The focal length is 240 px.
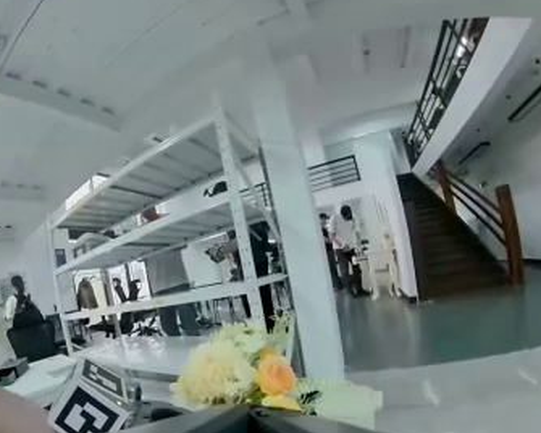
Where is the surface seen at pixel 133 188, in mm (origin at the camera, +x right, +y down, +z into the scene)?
(-1002, -247, 1680)

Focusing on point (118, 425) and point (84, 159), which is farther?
point (84, 159)

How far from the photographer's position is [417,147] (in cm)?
645.9

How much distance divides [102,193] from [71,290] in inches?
180.12

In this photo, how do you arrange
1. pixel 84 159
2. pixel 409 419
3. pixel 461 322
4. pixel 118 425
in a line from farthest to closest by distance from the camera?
1. pixel 84 159
2. pixel 461 322
3. pixel 409 419
4. pixel 118 425

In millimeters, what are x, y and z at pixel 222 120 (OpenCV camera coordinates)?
(-229, -478, 1197)

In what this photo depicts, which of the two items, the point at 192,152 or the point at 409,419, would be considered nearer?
the point at 409,419

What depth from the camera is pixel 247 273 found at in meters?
1.033

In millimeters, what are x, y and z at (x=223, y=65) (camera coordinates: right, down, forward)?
(-351, -1244, 1909)

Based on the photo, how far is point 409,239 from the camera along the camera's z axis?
10.063 feet

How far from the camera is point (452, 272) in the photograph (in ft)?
10.353

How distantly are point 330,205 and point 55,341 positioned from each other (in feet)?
21.626

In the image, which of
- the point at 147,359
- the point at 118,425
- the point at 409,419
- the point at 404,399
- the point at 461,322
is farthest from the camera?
the point at 461,322

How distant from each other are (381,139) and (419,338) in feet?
25.890

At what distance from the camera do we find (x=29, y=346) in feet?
5.143

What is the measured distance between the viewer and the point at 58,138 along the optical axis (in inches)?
86.00

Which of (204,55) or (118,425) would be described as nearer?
(118,425)

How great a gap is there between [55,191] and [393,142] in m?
9.164

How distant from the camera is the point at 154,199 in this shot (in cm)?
202.3

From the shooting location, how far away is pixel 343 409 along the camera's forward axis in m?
0.877

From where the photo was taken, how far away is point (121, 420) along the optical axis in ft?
0.508

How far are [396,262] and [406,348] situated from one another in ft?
7.312

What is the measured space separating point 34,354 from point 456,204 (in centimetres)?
710.7
